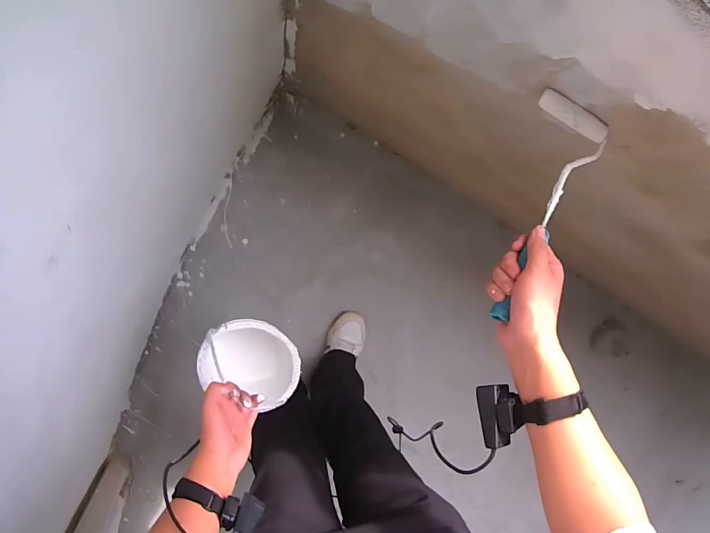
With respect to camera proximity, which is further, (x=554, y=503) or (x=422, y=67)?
(x=422, y=67)

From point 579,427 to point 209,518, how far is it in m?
0.403

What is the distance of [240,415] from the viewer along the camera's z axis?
1.878 feet

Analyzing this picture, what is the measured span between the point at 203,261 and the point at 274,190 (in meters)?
0.273

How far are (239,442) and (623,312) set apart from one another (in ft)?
4.943

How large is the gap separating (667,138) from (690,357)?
1492 mm

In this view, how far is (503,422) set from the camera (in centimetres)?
39.7

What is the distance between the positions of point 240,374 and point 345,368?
0.468 metres

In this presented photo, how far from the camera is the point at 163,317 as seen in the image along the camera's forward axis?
3.626ft

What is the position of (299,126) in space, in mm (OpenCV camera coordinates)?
(-157, -367, 1102)

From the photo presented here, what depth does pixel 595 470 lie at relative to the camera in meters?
0.328

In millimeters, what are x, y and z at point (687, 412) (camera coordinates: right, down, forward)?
(1397, 692, 1379)

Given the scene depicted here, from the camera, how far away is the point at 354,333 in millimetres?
1172

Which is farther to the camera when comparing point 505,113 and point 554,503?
point 505,113

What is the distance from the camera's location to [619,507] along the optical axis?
0.305 meters

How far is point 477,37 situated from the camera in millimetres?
451

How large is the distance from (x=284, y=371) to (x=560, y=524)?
0.553 metres

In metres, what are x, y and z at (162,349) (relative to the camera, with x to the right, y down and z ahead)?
(-0.540, 0.235, 1.095)

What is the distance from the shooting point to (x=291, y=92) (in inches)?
42.13

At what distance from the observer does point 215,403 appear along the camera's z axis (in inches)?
20.14
